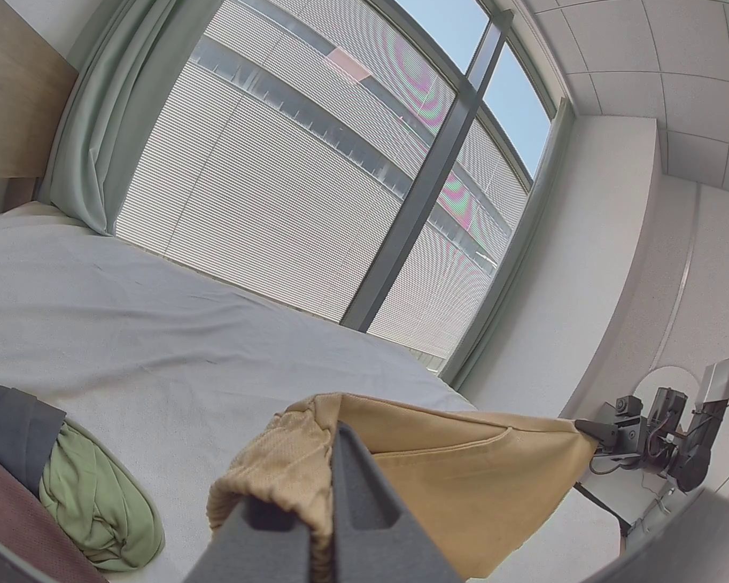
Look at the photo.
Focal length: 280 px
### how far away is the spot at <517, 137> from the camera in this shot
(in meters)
approx. 1.927 meters

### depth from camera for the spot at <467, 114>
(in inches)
approx. 58.0 inches

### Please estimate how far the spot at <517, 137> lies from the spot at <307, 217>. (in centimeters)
approx. 185.8 centimeters

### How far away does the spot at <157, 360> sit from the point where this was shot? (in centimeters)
approx. 38.5 centimeters

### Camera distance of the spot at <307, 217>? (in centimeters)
approx. 127.7 centimeters

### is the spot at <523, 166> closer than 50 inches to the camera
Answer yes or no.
no

